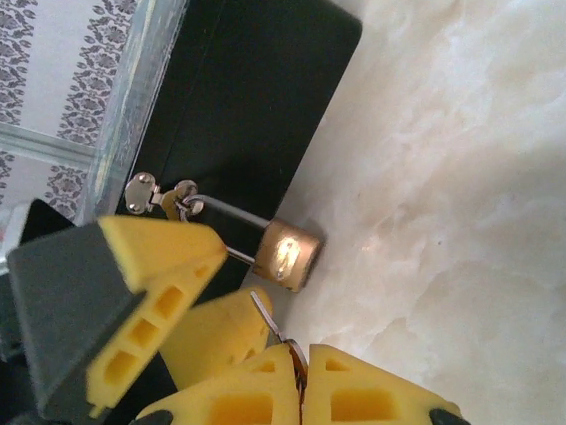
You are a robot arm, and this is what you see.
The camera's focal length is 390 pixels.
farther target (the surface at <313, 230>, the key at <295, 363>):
the surface at <313, 230>
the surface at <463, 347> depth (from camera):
12 cm
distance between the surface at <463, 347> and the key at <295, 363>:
7 cm
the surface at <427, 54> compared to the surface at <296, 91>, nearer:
the surface at <427, 54>
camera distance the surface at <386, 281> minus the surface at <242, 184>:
-6 cm
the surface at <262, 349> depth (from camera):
18 cm
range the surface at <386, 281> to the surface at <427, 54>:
9 cm
